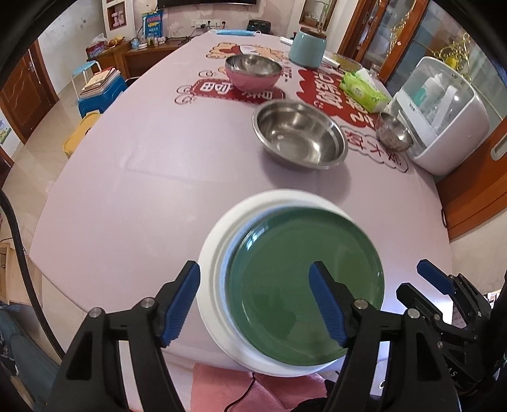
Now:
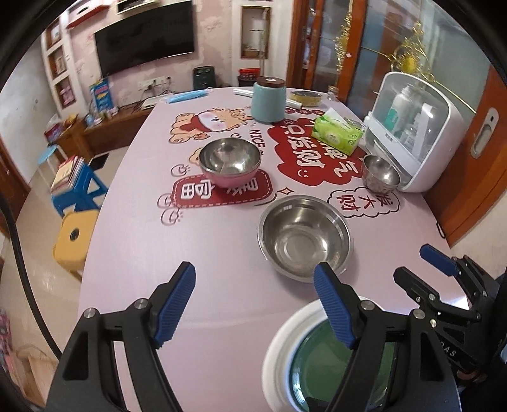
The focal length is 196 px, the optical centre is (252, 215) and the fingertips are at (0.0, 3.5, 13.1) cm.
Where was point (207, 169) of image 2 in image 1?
[229, 67]
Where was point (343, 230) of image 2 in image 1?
[338, 138]
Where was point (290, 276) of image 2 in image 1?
[273, 153]
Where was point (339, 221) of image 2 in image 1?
[335, 130]
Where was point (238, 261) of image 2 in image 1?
[229, 138]
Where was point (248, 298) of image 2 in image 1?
[224, 168]
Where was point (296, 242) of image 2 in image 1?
[291, 143]
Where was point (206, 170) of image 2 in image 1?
[228, 69]
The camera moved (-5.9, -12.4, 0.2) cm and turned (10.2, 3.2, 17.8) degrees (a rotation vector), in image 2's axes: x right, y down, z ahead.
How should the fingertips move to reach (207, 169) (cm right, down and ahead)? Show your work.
Match in image 1: (229, 67)
Lens distortion: too large to triangulate
Depth by eye ≈ 33.4 cm
Right of the camera ≈ -8.0 cm
Down from the camera ≈ -8.0 cm
From the fingertips = (right, down, depth) - fingertips = (-8.0, -8.0, 33.4) - (0.0, 3.5, 13.1) = (-8.0, -11.5, 20.3) cm
Between the fingers? no
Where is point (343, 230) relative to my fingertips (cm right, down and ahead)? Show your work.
Match in image 1: (338, 138)
Lens distortion: too large to triangulate
Depth by eye ≈ 29.7 cm
Right of the camera ≈ 14.9 cm
Down from the camera ≈ 2.5 cm
From the fingertips = (right, down, depth) - fingertips = (14.9, 2.5, 29.7) - (0.0, 3.5, 13.1) = (14.9, -1.0, 16.6) cm
Between the fingers? no
